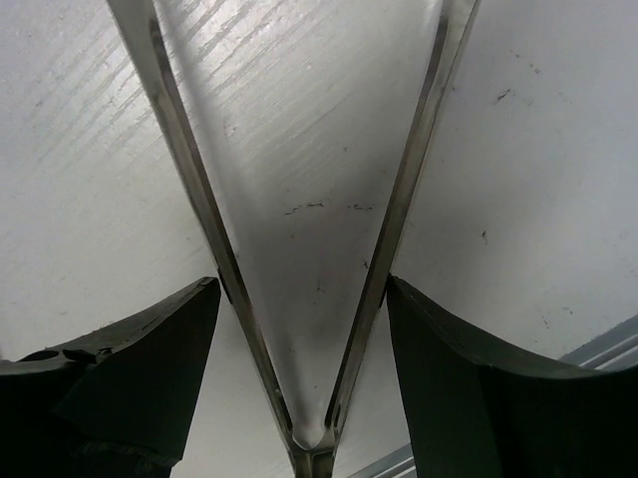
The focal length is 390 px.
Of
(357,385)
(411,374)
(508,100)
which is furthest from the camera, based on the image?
(357,385)

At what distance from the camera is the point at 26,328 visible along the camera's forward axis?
0.172 meters

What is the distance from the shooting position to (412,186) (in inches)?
6.00

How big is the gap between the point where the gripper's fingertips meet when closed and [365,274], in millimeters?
32

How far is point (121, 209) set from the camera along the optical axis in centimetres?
15.1

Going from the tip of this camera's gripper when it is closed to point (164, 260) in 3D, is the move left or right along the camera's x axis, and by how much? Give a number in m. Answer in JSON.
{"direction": "left", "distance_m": 0.058}

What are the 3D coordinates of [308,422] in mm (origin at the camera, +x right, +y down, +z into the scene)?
(-6, 93, 203)

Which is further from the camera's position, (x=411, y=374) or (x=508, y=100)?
(x=508, y=100)

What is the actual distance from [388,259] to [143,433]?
11.0cm

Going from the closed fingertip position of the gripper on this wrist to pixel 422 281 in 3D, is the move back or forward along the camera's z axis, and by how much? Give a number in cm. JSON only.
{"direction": "forward", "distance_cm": 2.1}

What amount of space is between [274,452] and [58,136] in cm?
18.2

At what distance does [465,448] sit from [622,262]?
0.146m

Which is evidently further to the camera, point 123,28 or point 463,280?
point 463,280

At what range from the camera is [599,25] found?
132 mm

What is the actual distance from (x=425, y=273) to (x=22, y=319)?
17.8 centimetres

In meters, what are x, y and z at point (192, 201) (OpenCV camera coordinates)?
(-0.049, -0.017, 0.151)

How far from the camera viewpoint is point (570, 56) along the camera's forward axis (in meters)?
0.136

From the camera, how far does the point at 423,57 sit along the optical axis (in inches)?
5.26

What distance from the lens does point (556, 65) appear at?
0.447 ft

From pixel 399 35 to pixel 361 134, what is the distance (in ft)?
0.114

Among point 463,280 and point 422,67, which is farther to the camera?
point 463,280

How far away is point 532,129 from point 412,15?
0.062 m

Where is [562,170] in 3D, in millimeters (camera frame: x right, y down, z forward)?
(96, -29, 152)

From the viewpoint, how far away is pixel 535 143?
0.484 ft

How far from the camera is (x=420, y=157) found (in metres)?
0.148

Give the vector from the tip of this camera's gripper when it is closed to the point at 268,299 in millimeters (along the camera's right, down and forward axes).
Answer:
(-16, 7, 21)

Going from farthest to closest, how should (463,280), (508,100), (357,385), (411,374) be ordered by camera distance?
(357,385)
(463,280)
(508,100)
(411,374)
